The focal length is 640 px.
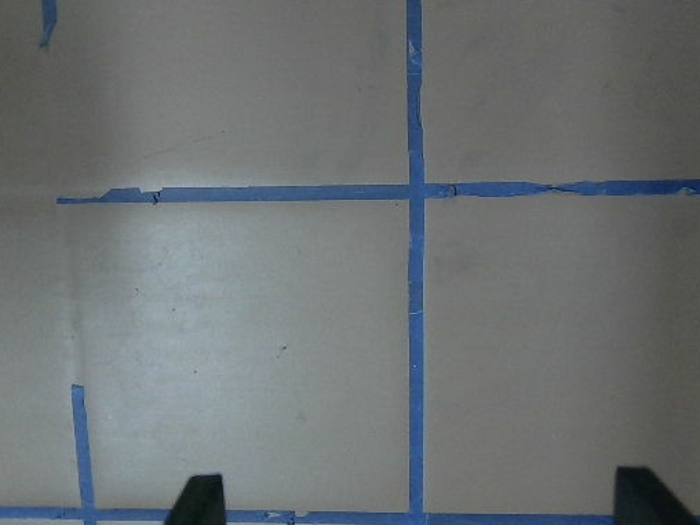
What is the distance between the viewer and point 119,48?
431 mm

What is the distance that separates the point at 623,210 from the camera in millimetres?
424

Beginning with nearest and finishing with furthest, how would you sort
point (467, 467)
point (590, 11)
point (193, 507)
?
point (193, 507)
point (590, 11)
point (467, 467)

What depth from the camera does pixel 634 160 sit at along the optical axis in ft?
1.371

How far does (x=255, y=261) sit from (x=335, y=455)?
0.153 m

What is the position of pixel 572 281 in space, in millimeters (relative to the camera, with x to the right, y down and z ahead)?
(152, 13, 434)

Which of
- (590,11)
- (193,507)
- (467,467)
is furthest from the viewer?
(467,467)

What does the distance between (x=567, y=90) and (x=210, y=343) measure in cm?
30.0

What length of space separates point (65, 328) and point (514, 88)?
356 mm

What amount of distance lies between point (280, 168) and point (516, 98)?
0.164m

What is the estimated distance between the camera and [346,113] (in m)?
0.427

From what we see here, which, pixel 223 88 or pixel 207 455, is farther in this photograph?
pixel 207 455

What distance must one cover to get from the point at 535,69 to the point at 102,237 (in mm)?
316

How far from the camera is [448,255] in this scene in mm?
438

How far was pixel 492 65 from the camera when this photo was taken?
16.33 inches

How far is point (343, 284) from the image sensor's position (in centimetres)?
44.7

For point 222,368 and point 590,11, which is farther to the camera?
point 222,368

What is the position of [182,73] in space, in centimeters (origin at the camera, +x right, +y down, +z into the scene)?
(-11.2, -12.7, 43.1)

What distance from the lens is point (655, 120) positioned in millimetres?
413

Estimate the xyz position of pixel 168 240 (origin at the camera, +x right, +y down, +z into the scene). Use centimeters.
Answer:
(-12.6, -1.5, 45.1)

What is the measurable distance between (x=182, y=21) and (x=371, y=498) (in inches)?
14.12

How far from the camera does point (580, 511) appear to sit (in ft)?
1.514
